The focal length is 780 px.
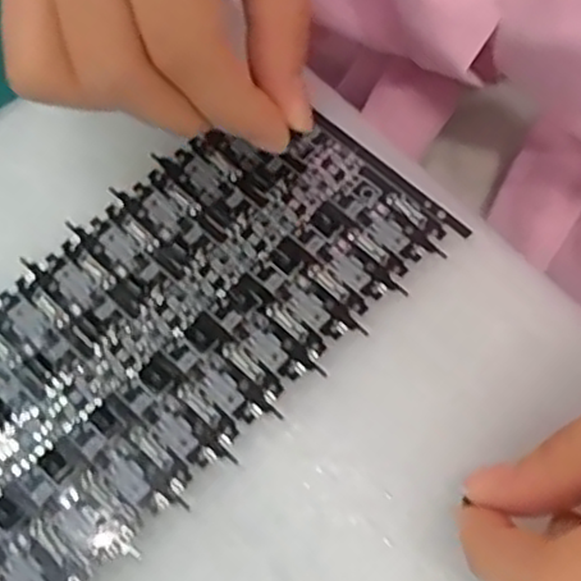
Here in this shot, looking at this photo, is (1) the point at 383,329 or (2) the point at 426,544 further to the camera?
(1) the point at 383,329

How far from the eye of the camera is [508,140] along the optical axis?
284 mm

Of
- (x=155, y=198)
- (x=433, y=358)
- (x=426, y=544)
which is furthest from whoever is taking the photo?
(x=155, y=198)

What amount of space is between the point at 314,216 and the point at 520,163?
0.309 feet

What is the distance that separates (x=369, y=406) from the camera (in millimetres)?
196

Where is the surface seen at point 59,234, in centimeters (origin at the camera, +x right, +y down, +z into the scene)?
(-6.4, -1.5, 22.0)

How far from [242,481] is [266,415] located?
0.018m

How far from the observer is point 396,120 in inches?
11.36

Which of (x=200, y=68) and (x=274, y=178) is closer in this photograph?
(x=200, y=68)

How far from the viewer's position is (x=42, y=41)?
0.610ft

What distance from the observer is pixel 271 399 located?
0.644 feet

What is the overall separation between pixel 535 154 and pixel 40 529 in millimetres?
197

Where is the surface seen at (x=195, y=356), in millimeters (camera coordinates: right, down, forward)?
(-24, 17, 202)

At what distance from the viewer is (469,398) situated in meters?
0.199

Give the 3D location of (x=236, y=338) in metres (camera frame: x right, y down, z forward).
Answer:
(-0.014, 0.013, 0.204)

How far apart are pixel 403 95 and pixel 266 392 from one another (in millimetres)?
138

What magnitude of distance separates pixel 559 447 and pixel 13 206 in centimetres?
16.0

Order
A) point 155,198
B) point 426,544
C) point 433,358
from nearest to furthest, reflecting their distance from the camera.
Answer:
point 426,544, point 433,358, point 155,198

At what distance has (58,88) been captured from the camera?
19.0cm

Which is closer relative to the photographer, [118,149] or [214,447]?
[214,447]

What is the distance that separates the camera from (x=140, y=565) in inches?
7.04

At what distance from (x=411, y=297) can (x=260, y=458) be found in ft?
0.193

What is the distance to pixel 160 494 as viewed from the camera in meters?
0.185
